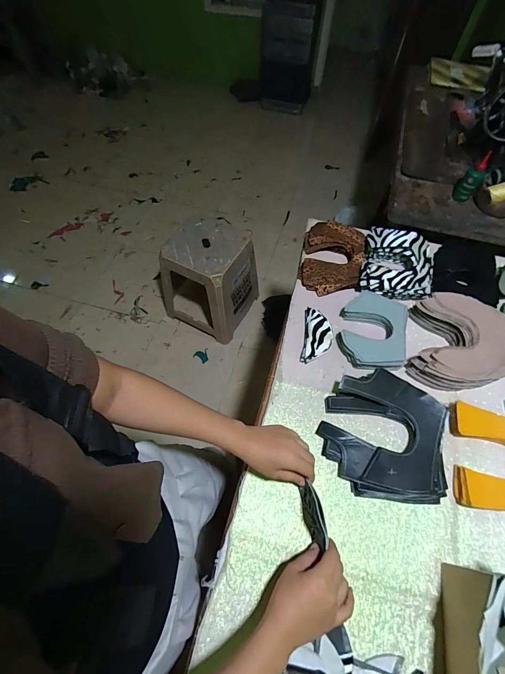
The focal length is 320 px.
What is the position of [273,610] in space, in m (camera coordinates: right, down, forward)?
(0.023, 0.308, 0.359)

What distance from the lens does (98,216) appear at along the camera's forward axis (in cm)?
174.2

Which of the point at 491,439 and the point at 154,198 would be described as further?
the point at 154,198

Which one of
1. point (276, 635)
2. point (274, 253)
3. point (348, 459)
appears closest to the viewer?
point (276, 635)

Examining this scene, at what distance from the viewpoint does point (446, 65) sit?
107.6 centimetres

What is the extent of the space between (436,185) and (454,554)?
820mm

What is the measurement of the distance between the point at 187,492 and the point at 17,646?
0.334m

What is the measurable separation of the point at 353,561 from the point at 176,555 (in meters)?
0.248

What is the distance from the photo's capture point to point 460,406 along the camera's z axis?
20.93 inches

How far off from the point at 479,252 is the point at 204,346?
1.022m

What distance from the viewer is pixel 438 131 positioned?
895mm

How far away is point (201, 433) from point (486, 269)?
0.687m

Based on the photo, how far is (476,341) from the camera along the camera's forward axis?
568 mm

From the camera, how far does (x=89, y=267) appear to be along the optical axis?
1.625 metres

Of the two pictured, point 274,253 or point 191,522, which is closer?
point 191,522

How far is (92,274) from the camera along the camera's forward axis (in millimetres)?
1627

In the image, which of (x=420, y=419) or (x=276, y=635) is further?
(x=420, y=419)

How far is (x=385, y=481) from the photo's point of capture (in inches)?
18.70

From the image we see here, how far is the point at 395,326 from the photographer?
60.2cm

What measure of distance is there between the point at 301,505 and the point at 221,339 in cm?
97.4

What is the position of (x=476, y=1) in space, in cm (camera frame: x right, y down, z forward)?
(113.3, -169.4, 161.1)

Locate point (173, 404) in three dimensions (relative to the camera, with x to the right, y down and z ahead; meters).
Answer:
(-0.104, 0.089, 0.421)

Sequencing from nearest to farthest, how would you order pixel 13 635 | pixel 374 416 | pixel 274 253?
pixel 13 635 → pixel 374 416 → pixel 274 253
